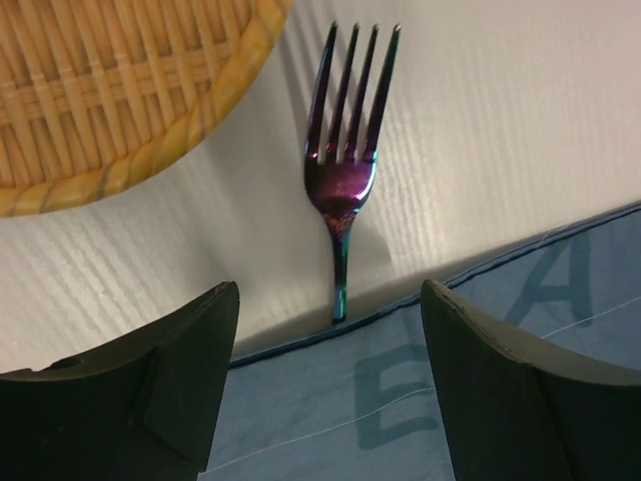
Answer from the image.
sideways move to the fork (cm; count right as positive) = +0.4
side offset from the jaws to the round woven plate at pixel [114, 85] (cm; positive means right) = -5.8
end effector to the fork axial (cm) = 2.6
